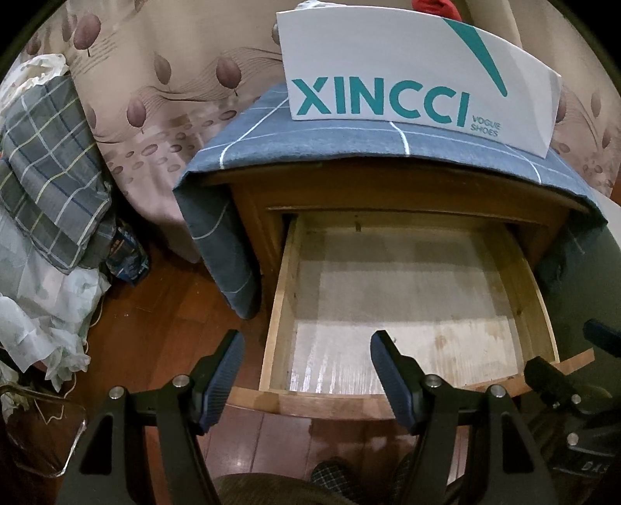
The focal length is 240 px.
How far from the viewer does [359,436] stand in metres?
0.418

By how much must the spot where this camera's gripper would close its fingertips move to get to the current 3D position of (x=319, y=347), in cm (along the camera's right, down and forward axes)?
(1.6, 6.6, 15.6)

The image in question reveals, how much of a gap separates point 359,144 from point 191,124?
1.602ft

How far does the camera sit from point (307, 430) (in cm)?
43.6

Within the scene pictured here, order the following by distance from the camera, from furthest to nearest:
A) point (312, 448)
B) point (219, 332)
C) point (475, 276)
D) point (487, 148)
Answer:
point (219, 332)
point (312, 448)
point (475, 276)
point (487, 148)

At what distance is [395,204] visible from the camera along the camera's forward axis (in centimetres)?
22.0

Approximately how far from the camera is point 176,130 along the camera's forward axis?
438mm

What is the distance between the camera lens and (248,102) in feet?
1.494

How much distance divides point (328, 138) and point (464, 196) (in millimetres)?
154

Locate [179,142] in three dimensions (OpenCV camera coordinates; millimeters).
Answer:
(-309, -305, 464)

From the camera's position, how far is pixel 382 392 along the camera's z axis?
9.47 inches

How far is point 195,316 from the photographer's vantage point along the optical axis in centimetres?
63.9

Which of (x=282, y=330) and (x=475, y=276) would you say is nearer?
(x=282, y=330)

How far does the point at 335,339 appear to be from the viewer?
11.48 inches

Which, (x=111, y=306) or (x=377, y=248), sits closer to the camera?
(x=377, y=248)

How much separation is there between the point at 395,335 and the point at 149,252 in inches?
38.07

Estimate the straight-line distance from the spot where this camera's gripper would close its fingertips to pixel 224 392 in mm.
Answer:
61

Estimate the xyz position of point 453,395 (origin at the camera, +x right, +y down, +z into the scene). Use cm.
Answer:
(5.0, 4.3, 6.0)

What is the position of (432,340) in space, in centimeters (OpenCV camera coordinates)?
(16.4, 9.6, 27.0)

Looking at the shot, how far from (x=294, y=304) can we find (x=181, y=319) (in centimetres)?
49.6

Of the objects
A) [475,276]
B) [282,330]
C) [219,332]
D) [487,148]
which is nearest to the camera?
[487,148]

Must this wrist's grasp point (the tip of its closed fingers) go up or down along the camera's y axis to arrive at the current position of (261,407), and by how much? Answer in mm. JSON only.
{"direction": "down", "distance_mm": 59}

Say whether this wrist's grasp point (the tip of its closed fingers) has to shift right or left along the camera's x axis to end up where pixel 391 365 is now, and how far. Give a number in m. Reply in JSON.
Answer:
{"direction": "right", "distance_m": 0.034}

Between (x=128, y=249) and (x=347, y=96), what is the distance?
82.6 cm

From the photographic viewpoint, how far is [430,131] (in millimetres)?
153

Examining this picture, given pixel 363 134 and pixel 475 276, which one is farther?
pixel 475 276

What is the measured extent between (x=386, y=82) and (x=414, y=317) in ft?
0.915
